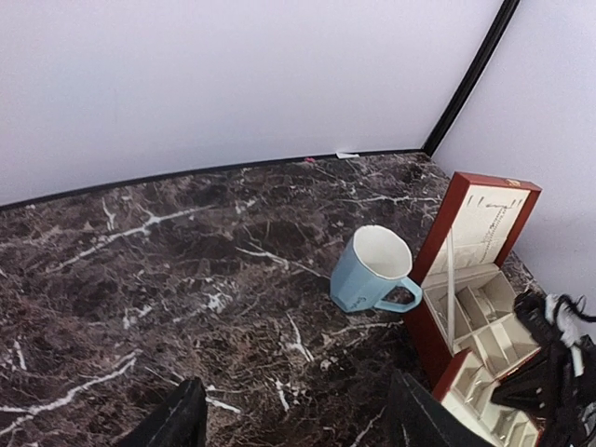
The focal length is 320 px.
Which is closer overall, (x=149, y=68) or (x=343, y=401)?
(x=343, y=401)

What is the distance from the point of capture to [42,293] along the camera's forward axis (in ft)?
1.048

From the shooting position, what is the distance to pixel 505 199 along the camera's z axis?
0.414m

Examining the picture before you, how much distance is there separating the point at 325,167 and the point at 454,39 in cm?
45.6

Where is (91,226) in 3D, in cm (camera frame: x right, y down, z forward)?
(-29.2, 0.3, 40.9)

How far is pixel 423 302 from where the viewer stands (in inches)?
16.14

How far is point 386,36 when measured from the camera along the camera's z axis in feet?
1.732

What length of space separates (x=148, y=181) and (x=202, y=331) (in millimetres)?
278

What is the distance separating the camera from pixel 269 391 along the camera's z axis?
334 mm

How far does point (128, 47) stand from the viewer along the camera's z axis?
1.133 ft

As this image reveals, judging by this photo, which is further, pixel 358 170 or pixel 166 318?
pixel 358 170

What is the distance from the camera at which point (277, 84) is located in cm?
51.3

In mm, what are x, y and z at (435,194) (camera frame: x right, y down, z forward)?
(354, -74, 724)

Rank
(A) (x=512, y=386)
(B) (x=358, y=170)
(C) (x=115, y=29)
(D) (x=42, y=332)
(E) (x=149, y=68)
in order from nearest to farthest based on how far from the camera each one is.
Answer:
1. (A) (x=512, y=386)
2. (D) (x=42, y=332)
3. (C) (x=115, y=29)
4. (E) (x=149, y=68)
5. (B) (x=358, y=170)

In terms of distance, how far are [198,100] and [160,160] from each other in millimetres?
128

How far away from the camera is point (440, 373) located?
371 mm

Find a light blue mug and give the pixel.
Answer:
(373, 270)

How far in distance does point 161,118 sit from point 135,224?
0.560 feet
